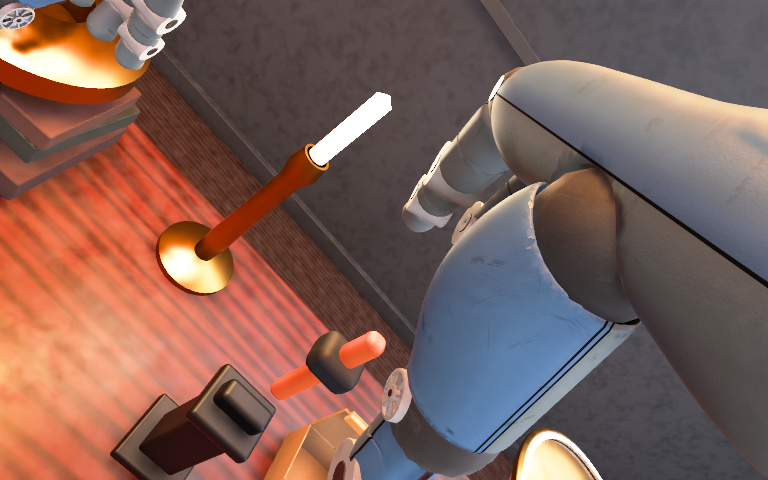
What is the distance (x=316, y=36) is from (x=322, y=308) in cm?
114.3

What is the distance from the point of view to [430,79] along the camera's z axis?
1.904 meters

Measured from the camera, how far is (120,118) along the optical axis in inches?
30.58

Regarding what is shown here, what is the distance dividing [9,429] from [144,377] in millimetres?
165

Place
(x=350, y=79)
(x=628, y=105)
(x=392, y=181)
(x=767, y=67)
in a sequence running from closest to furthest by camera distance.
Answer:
(x=628, y=105) < (x=767, y=67) < (x=350, y=79) < (x=392, y=181)

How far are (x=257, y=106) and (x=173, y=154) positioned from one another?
0.434 m

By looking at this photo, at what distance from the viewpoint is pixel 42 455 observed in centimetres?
57.2

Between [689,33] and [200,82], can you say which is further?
[200,82]

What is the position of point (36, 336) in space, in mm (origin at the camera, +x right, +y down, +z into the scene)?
(-445, 123, 624)

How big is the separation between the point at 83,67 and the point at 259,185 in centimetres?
165.3

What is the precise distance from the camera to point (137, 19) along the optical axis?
1.197 feet

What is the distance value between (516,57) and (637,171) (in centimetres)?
185.2

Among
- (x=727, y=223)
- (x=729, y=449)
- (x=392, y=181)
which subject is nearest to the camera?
(x=727, y=223)

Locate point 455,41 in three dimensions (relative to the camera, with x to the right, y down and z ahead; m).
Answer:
(0.265, -0.736, 1.810)

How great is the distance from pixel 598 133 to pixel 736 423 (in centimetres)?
6.7

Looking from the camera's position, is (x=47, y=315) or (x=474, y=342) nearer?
(x=474, y=342)

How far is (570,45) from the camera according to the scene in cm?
171.2

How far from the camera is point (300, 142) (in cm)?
220.4

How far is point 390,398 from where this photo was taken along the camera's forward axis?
0.499ft

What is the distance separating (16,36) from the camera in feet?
1.849

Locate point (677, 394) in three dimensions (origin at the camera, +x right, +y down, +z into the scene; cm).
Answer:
(139.2, 73.3, 231.3)

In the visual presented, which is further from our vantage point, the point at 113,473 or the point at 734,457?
the point at 734,457

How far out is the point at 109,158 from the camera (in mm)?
826
